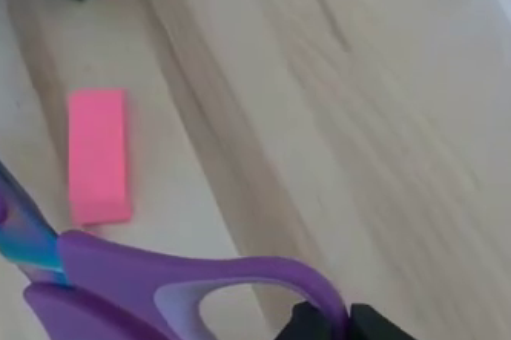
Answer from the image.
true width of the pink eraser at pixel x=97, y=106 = 2.0 centimeters
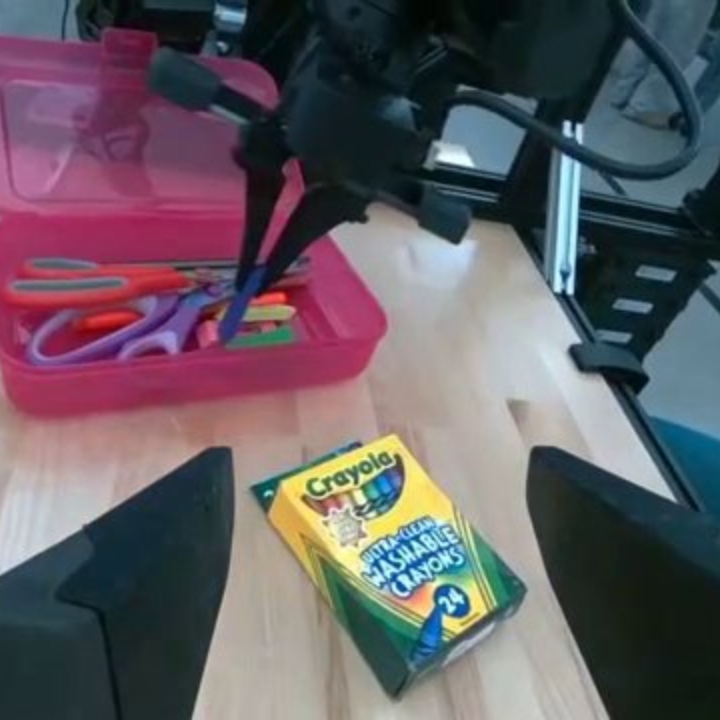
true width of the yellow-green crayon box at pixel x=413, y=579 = 10.2 centimeters
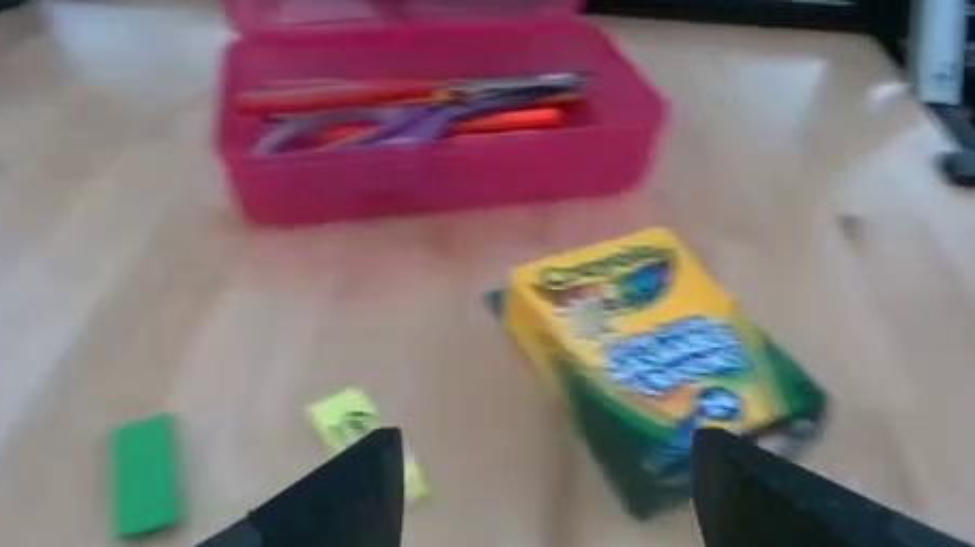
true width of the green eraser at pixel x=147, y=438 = 2.0 centimeters
